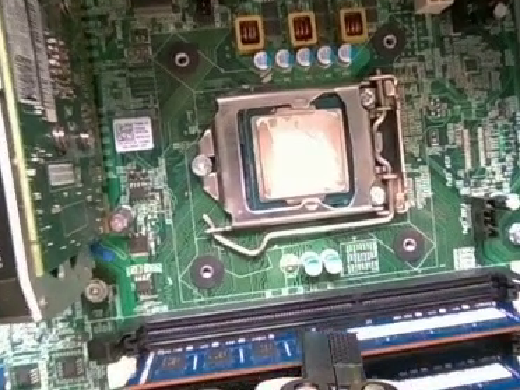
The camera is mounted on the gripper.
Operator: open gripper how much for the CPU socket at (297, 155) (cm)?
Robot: 4.7
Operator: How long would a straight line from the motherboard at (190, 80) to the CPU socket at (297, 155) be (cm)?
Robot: 4.6
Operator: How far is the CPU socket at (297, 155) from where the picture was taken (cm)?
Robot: 19.4
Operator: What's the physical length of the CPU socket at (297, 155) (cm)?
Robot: 7.6
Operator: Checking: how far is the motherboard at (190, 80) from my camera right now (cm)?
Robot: 19.3
